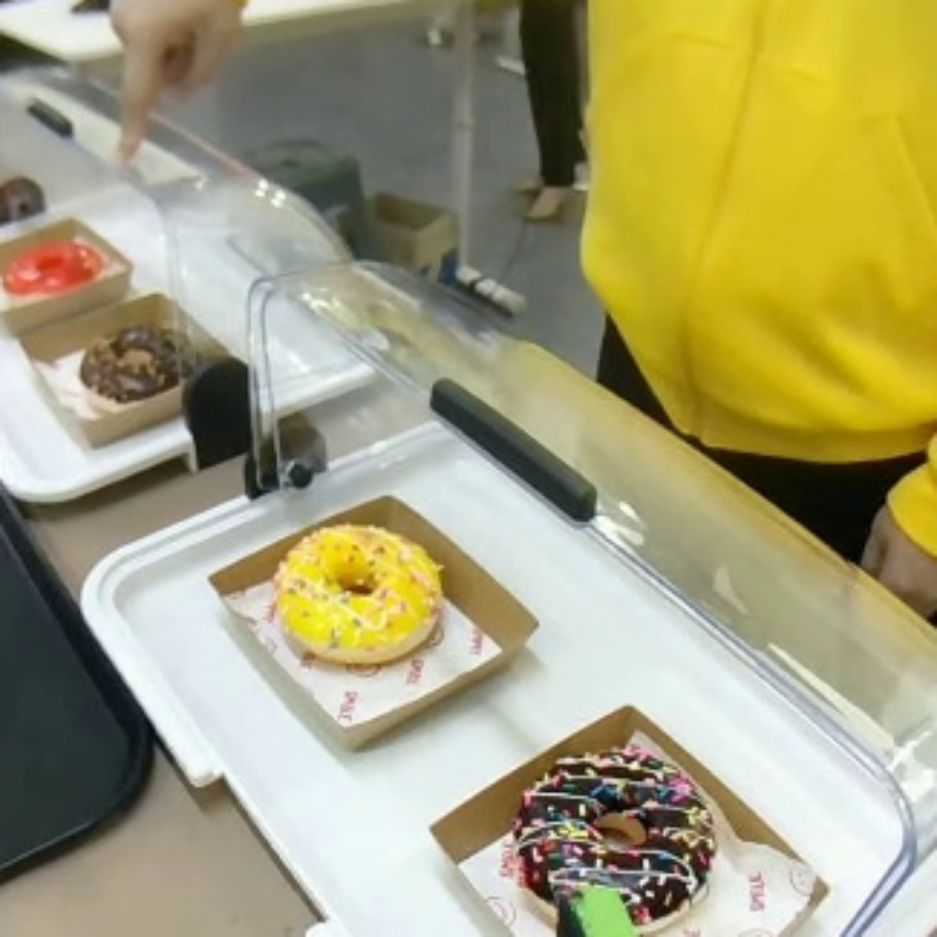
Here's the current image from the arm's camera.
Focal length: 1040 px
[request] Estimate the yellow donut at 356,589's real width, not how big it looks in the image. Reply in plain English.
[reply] The estimated width of the yellow donut at 356,589 is 8.8 centimetres.
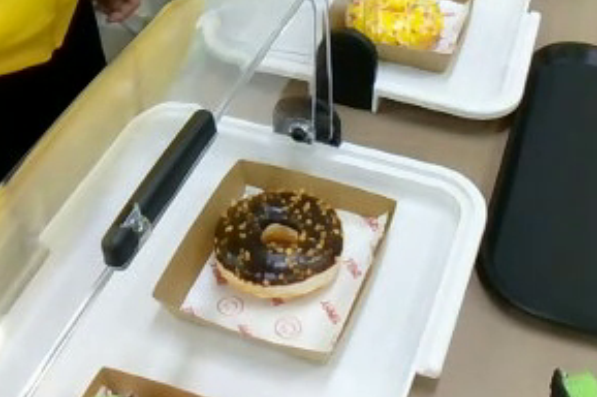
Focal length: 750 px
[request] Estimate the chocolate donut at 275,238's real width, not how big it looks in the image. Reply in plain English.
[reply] The estimated width of the chocolate donut at 275,238 is 8.9 centimetres.
